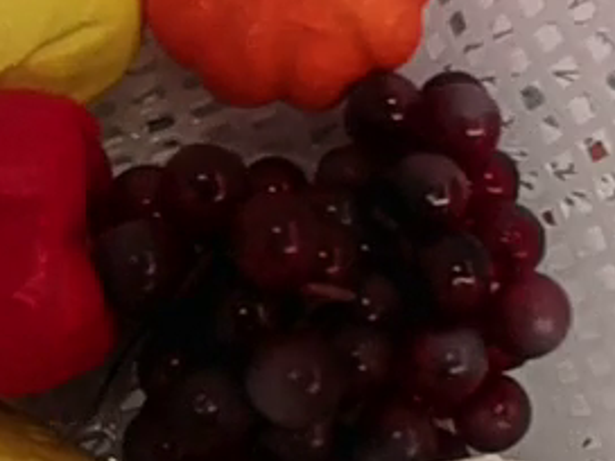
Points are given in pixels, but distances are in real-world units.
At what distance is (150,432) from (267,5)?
0.106m

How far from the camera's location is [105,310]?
156mm

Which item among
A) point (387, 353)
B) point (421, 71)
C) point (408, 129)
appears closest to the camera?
point (387, 353)

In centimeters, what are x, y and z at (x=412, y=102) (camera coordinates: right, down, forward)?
(2.7, -3.3, 19.5)

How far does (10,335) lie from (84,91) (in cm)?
7.8

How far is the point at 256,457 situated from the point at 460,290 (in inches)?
2.32

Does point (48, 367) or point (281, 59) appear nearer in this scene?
point (48, 367)

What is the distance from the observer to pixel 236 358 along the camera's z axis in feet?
0.539

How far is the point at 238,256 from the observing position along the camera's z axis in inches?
6.29

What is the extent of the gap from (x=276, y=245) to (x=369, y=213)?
4.1 centimetres

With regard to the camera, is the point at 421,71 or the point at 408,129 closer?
the point at 408,129

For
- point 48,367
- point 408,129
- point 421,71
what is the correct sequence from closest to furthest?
point 48,367, point 408,129, point 421,71

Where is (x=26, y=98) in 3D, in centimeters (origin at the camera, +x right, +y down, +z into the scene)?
(-6.2, -3.0, 16.1)

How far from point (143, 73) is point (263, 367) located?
0.387 feet

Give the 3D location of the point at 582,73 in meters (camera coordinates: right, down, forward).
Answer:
(0.069, -0.039, 0.182)

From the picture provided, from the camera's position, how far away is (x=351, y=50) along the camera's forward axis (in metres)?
0.191

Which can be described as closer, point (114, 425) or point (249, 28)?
point (249, 28)

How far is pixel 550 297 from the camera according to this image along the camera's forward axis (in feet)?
0.561

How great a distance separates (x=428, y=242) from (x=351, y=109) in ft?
0.151

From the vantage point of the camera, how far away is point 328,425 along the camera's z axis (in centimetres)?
16.6

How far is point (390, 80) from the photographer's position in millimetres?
198

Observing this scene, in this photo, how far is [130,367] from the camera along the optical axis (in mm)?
213

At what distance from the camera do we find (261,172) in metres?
0.185
